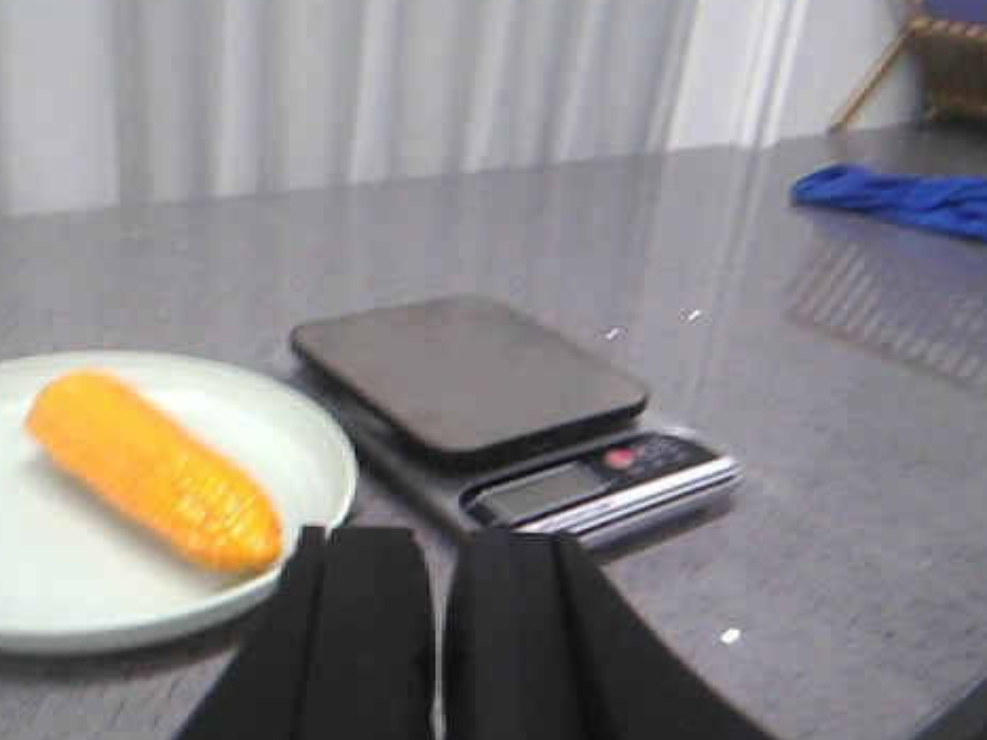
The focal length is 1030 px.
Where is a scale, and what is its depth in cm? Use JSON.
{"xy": [480, 411], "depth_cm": 45.2}
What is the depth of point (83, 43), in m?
0.70
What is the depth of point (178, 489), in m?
0.37
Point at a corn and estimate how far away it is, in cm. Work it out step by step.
Pixel: (96, 426)
Edge pixels: (127, 517), (188, 433)
Span in pixels = sqrt((188 - 127)**2 + (517 - 433)**2) = 104 px
Actual span ~ 3.8 cm
Depth = focal length * actual span / span in pixels = 1030 * 3.8 / 104 = 37.6 cm
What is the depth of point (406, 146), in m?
0.90
